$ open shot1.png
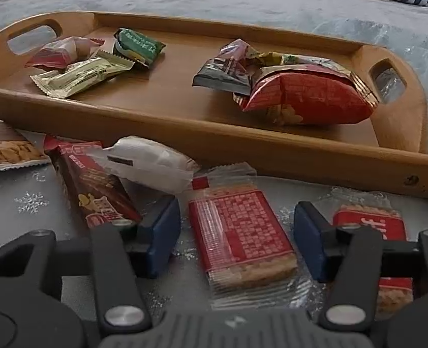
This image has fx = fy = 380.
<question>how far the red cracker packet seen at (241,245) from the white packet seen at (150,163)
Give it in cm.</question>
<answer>It's about 5.1 cm.</answer>
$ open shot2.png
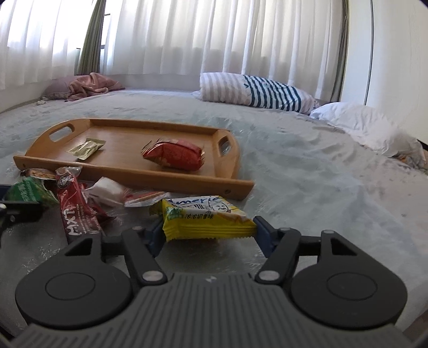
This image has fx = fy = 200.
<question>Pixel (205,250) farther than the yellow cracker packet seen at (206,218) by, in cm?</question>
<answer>Pixel (205,250) is 4.0 cm farther back.</answer>
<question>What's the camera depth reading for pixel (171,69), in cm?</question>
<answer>Looks like 155.9 cm.</answer>
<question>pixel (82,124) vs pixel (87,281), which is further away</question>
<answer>I think pixel (82,124).</answer>
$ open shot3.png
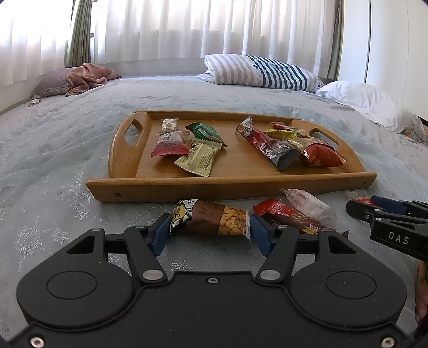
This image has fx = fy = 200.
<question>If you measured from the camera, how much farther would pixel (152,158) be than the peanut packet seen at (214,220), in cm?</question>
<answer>10.4 cm, approximately.</answer>
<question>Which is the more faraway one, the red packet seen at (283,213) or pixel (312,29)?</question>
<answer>Pixel (312,29) lies farther out.</answer>
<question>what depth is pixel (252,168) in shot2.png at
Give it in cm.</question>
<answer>I'd estimate 30.7 cm.</answer>
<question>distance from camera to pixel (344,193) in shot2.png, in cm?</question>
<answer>28.6 cm, roughly.</answer>
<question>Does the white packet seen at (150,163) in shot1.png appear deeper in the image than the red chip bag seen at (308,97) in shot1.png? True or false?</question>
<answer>False.</answer>
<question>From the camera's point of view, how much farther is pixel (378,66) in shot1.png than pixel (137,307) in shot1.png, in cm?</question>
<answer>It's 25.1 cm deeper.</answer>
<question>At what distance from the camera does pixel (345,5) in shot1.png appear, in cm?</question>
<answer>Estimated at 81.7 cm.</answer>
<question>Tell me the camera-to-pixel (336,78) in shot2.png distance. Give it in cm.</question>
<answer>I'd say 149.4 cm.</answer>
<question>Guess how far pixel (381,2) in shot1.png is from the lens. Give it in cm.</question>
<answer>The camera is 92.5 cm from pixel (381,2) in shot1.png.</answer>
